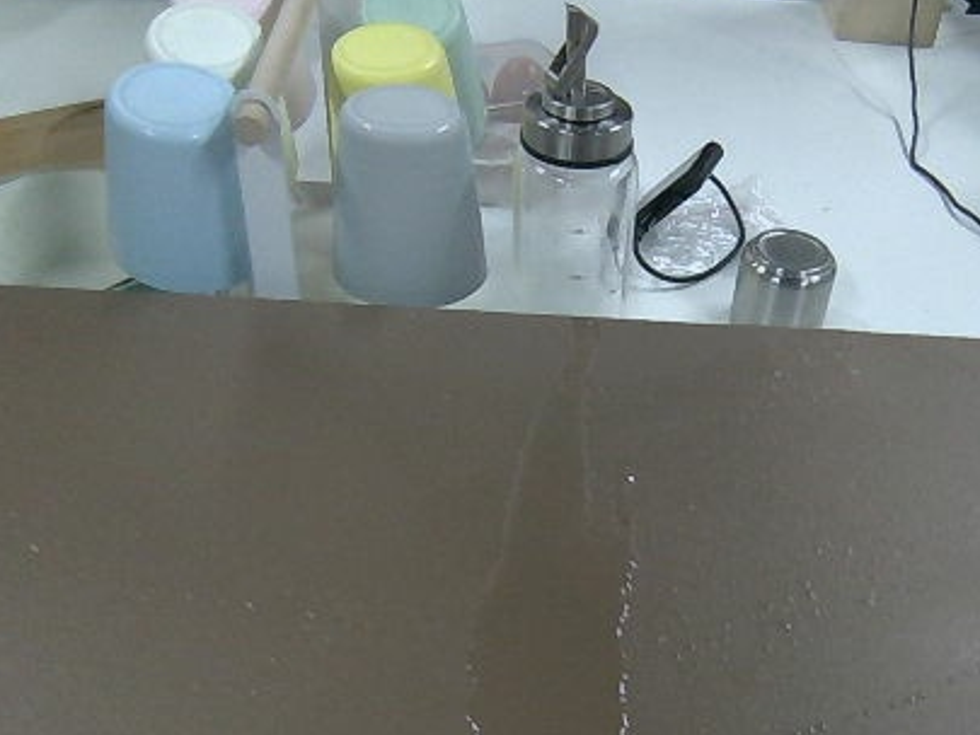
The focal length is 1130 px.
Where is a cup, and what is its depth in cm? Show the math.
Pixel: (405, 194)
Opposite edges: (335, 195), (475, 195)
Size in pixels = 475 - 335 = 140 px
Actual size ~ 6.3 cm
Distance = focal length * actual size / size in pixels = 1130 * 6.3 / 140 = 50.9 cm
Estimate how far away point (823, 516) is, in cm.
43.2
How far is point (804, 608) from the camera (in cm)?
39.9
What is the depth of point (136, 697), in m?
0.35
